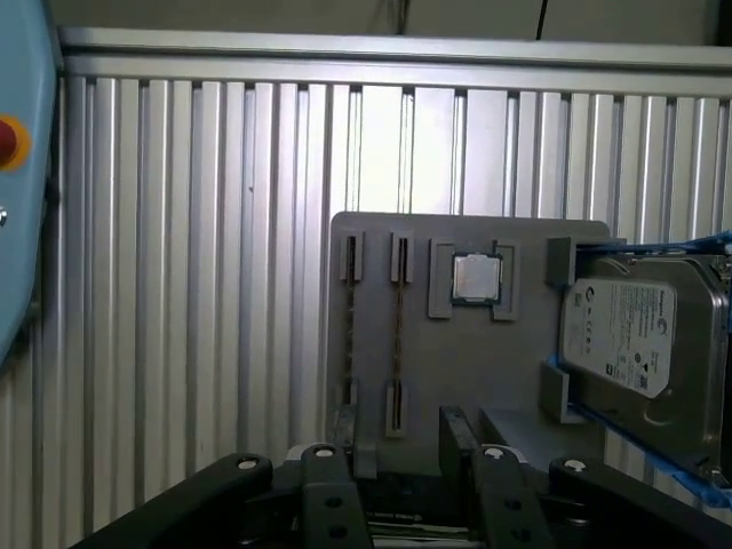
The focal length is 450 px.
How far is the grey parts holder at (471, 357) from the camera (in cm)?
33.6
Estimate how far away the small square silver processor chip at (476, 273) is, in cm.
32.1
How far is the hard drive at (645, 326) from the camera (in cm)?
23.4
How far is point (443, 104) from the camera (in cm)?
33.5
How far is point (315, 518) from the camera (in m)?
0.082
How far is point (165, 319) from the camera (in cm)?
34.4
